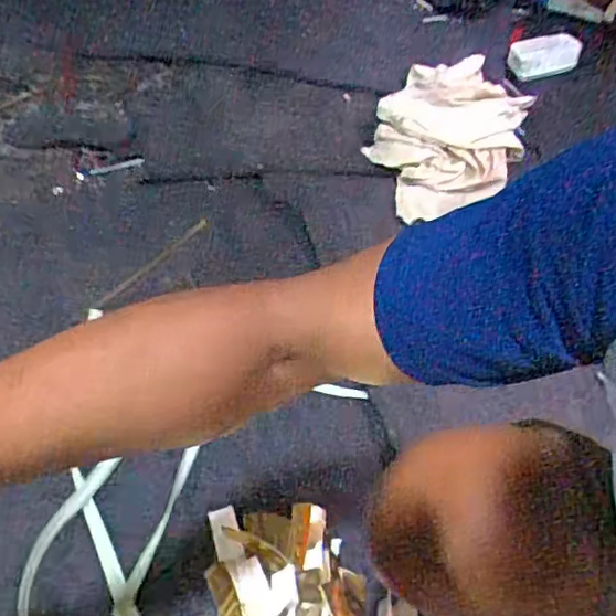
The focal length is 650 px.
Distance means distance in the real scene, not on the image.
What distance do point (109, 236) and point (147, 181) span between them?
12.7 centimetres

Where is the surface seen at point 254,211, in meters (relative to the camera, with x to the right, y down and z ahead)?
(-0.089, -0.160, 1.073)

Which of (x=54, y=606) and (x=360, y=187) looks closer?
(x=54, y=606)

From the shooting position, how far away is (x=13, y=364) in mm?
292

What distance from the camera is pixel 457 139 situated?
1037mm

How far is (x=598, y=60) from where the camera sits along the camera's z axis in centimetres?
113.7

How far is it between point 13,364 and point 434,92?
3.034 ft

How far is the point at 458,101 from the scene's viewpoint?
1.062 meters

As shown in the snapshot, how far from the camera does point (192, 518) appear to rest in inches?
29.46

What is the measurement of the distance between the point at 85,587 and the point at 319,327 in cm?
49.7

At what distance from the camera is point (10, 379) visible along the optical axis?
28.5cm

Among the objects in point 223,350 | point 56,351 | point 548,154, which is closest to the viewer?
point 56,351

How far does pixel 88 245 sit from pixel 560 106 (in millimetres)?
810

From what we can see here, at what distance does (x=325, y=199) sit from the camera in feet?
3.360

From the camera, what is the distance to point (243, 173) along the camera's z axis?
3.428 ft

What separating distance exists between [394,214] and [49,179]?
0.600 meters

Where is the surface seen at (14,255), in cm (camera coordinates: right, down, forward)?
(-44.2, -7.9, 97.8)

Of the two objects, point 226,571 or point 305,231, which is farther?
point 305,231

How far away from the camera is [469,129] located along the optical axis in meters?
1.050

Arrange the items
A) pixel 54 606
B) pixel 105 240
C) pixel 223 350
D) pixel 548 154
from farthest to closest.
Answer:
pixel 548 154
pixel 105 240
pixel 54 606
pixel 223 350

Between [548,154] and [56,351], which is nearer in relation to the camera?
[56,351]

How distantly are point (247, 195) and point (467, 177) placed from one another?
35.8 centimetres

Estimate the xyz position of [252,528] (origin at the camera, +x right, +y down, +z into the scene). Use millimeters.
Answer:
(-63, 247, 727)
